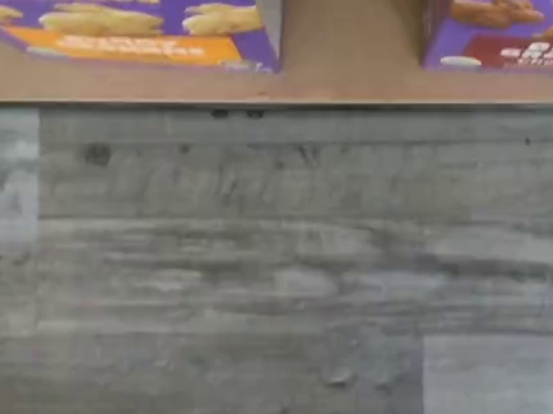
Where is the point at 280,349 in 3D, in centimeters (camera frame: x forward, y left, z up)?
(49.3, -0.3, -9.2)

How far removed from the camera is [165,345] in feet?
1.637

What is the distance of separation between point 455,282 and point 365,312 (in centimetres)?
6.1

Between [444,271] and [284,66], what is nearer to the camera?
[284,66]

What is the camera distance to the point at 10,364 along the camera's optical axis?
1.664ft

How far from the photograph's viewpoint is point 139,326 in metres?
0.501

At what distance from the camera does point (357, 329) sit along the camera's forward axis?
19.26 inches

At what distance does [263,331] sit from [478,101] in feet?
0.649

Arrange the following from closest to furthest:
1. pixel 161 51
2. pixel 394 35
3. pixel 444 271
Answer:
pixel 161 51
pixel 394 35
pixel 444 271

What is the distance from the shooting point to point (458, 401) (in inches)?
19.00

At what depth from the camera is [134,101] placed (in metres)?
0.439

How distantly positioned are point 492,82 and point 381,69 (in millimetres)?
61

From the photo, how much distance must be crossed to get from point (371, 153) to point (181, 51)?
0.532 feet

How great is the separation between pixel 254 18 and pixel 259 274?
0.713ft

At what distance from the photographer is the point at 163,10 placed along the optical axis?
307 mm

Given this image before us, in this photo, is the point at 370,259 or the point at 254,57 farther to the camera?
the point at 370,259

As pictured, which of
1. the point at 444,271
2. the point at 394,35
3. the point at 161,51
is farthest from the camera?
the point at 444,271

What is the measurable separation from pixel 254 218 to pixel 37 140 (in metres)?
0.149

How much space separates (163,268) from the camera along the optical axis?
50.1cm

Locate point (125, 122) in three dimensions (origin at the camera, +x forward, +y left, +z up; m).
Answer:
(0.506, 0.098, 0.054)

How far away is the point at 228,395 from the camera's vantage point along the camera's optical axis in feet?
1.623

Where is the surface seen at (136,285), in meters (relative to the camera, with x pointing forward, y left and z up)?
(0.502, 0.090, -0.051)
